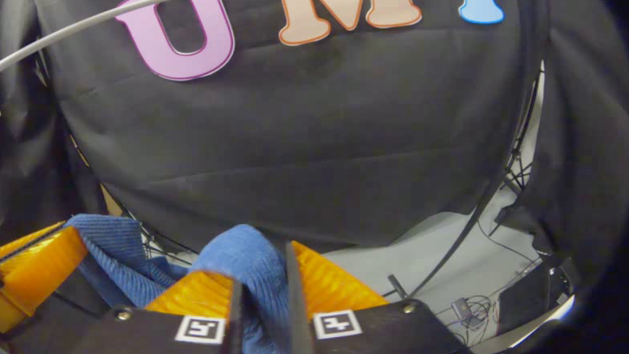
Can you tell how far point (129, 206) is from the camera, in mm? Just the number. 763
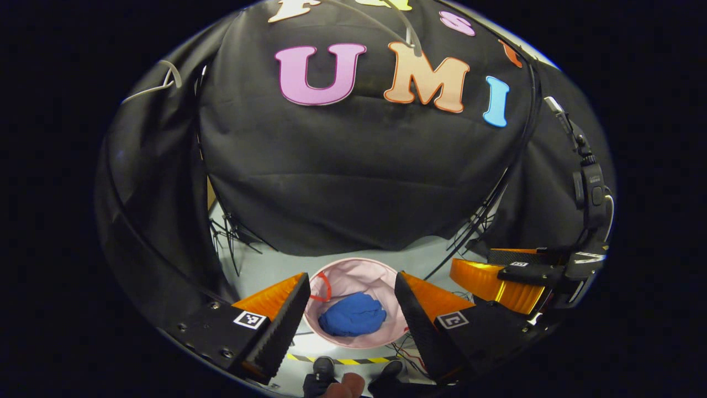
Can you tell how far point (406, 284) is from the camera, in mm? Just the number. 123
